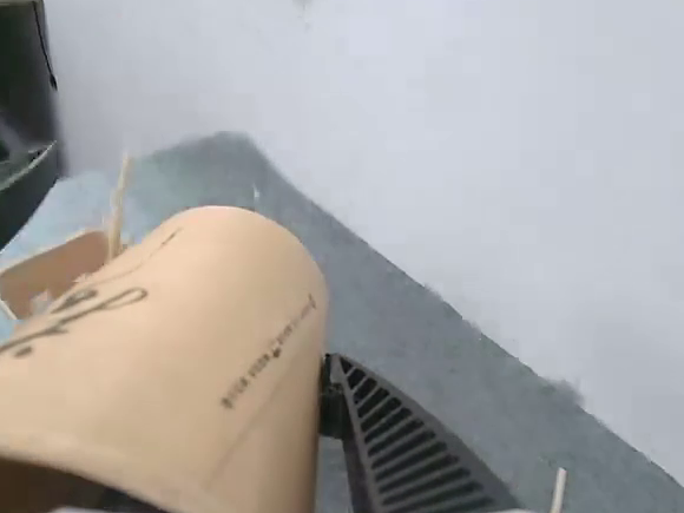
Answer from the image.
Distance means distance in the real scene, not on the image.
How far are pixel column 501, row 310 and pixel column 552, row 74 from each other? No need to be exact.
8 inches

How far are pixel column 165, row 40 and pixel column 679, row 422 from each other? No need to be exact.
29 inches

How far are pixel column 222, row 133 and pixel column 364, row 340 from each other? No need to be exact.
15 inches

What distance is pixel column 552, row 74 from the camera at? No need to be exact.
15 inches

